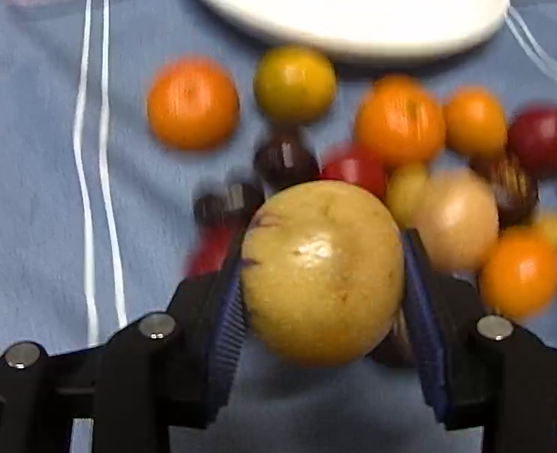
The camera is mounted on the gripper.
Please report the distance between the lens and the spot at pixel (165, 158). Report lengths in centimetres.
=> Approximately 21.8 cm
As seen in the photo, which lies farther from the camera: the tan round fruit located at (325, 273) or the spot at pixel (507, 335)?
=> The tan round fruit located at (325, 273)
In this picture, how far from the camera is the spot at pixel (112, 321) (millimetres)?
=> Approximately 180 mm
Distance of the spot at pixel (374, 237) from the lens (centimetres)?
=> Approximately 10.4 cm
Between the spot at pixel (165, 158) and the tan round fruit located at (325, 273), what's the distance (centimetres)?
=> Approximately 14.2 cm
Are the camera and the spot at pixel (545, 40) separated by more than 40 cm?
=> No
